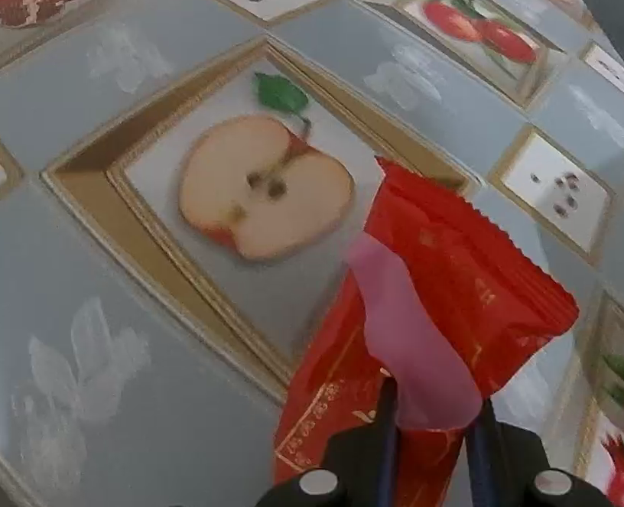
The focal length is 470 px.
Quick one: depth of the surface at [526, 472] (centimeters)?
Approximately 7.0 cm.
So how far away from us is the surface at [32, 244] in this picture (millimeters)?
Looks like 146 mm.
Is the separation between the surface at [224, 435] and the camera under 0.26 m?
Yes
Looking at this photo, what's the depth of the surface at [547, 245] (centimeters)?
Close to 19.4 cm.
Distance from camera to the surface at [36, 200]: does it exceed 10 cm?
Yes
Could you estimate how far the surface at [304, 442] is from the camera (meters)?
It's 0.115 m away.
